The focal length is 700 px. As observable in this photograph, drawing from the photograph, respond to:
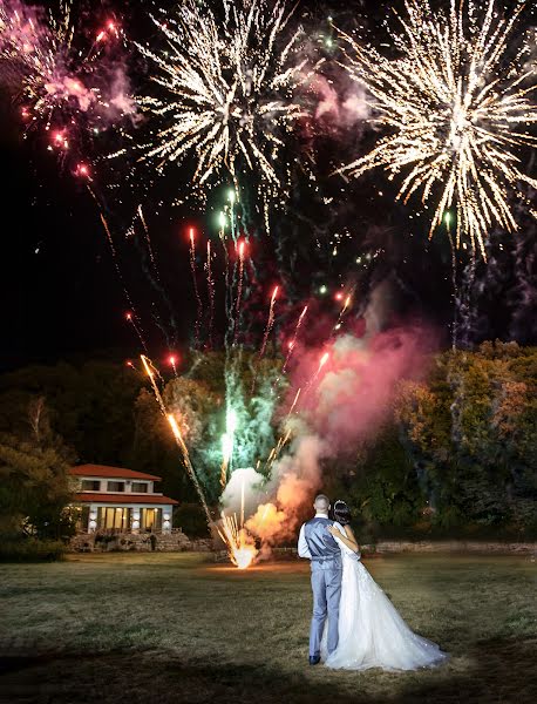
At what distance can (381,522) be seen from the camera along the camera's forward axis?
4100 centimetres

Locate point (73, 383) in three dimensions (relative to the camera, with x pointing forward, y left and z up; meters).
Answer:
(60.75, 16.94, -2.70)

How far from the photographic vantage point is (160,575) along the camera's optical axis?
68.6 feet

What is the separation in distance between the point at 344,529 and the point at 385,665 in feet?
4.67

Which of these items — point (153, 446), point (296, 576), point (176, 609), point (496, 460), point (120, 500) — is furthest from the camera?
point (153, 446)

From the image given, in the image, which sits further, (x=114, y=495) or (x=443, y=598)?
(x=114, y=495)

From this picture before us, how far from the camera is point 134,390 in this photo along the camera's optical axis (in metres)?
60.5

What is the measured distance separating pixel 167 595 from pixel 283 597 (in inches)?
102

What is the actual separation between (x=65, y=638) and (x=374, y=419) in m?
32.4

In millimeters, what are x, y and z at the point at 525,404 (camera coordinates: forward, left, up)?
(35281, -12968, -2629)

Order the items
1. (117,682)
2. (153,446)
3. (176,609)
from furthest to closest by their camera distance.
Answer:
1. (153,446)
2. (176,609)
3. (117,682)

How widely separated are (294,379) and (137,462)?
65.0 feet

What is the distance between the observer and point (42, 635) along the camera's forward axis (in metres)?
9.69

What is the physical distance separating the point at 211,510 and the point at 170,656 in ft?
120

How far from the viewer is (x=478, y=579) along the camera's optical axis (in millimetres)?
18219

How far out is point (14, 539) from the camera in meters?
28.8

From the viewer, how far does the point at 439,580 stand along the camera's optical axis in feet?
59.8

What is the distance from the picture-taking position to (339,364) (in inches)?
1492

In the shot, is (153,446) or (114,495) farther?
(153,446)

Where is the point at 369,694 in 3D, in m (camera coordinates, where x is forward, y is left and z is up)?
(6.37, -0.92, -3.11)

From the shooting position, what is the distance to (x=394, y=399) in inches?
1566

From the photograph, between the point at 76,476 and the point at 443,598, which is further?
the point at 76,476

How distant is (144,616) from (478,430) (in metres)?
28.5
